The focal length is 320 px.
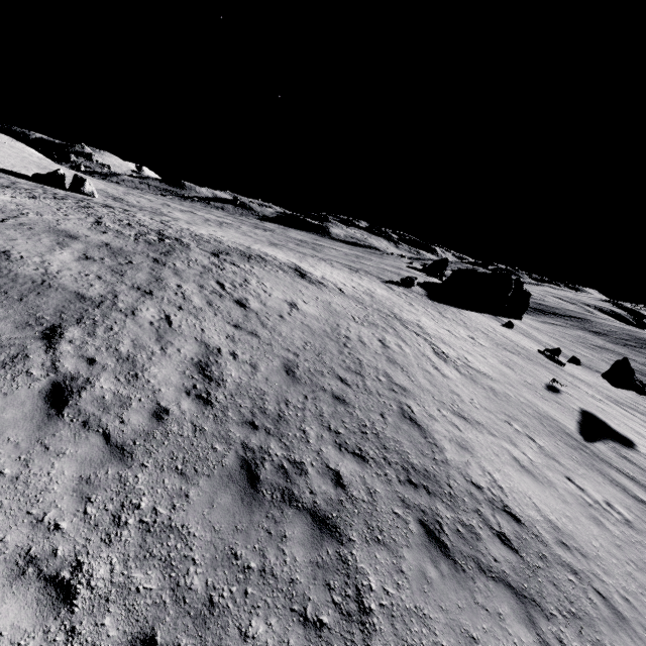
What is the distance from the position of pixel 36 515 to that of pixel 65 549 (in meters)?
0.72

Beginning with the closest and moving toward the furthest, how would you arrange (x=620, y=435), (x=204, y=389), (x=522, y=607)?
(x=522, y=607), (x=204, y=389), (x=620, y=435)

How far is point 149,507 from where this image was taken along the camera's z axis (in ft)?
17.9

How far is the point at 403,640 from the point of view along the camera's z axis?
195 inches

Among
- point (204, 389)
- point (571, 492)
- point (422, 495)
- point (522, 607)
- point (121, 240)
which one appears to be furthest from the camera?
point (121, 240)

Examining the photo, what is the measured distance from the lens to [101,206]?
2734cm

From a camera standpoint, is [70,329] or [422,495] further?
[70,329]

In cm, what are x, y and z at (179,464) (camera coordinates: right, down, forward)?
(-280, 276, 630)

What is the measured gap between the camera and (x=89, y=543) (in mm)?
4719

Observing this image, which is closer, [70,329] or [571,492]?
[70,329]

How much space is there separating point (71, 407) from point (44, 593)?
10.9 feet

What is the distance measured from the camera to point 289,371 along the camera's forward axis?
10.4m

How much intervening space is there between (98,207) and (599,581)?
33968 mm

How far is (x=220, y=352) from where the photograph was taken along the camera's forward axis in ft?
32.6

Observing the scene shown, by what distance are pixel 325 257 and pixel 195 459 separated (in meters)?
42.8

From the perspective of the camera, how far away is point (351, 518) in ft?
21.3

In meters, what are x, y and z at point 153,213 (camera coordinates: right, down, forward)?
(-22.39, -14.51, 42.78)

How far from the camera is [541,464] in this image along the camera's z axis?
11.4 metres

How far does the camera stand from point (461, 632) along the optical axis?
5324mm

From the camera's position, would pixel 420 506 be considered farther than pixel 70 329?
No

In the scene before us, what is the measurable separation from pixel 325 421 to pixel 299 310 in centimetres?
790

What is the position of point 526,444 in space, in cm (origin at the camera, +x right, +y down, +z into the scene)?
(785, 469, 1246)

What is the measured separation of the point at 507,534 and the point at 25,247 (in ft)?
58.2
